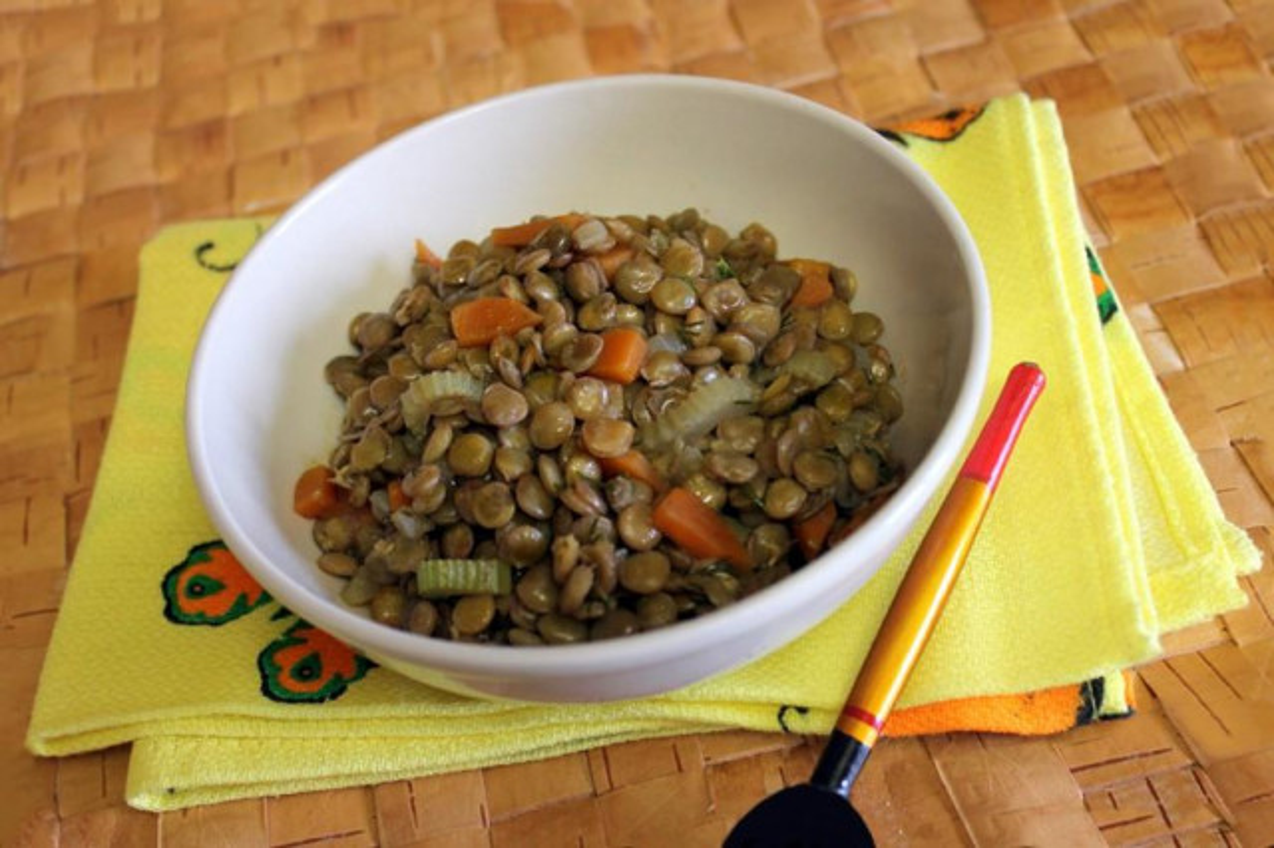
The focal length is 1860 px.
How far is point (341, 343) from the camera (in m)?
0.393
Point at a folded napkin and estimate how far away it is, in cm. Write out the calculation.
Location: (984, 663)
Opposite edges: (48, 653), (1193, 464)
Size in pixels = sqrt((1193 - 48)**2 + (653 - 464)**2) = 1160 px
Physical size ~ 21.8 cm
Depth = focal length * physical size / size in pixels = 1860 * 21.8 / 1160 = 35.0 cm
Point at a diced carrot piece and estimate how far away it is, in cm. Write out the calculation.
Location: (699, 528)
Opposite edges: (659, 500), (751, 568)
Size in pixels = sqrt((751 - 659)**2 + (568 - 500)**2) = 114 px
Physical size ~ 2.1 cm
Depth = focal length * physical size / size in pixels = 1860 * 2.1 / 114 = 34.3 cm
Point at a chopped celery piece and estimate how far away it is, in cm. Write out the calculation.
Location: (464, 578)
Opposite edges: (417, 578), (512, 578)
Size in pixels = 512 - 417 = 95 px
Physical size ~ 1.7 cm
Depth = focal length * physical size / size in pixels = 1860 * 1.7 / 95 = 33.3 cm
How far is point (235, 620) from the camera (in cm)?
35.9
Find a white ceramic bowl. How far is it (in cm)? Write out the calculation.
Location: (582, 172)
Opposite edges: (188, 428), (970, 243)
Size in pixels = sqrt((970 - 188)**2 + (428 - 243)**2) = 804 px
Physical size ~ 16.5 cm
Depth = focal length * physical size / size in pixels = 1860 * 16.5 / 804 = 38.2 cm
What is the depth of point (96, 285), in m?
0.445
